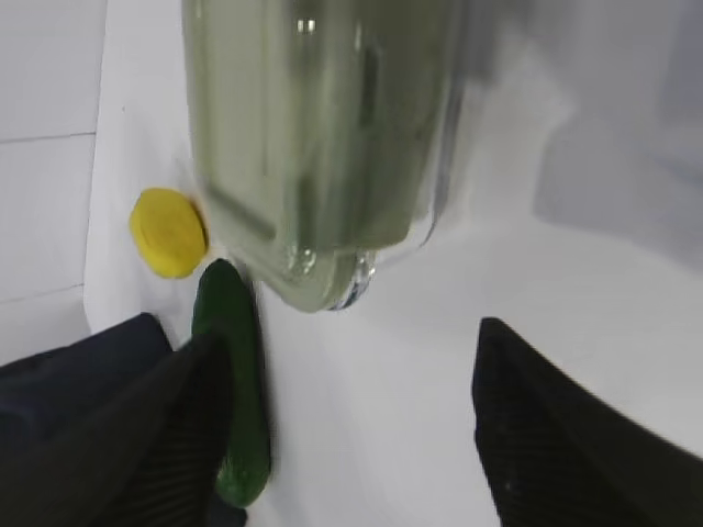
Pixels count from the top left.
In the end effector frame, the vertical misalignment between the approach axis and the box at column 320, row 144 is 4.0 centimetres up.
Centering the tool tip on the box at column 320, row 144 calls for a sideways translation of 0.6 centimetres to the left.
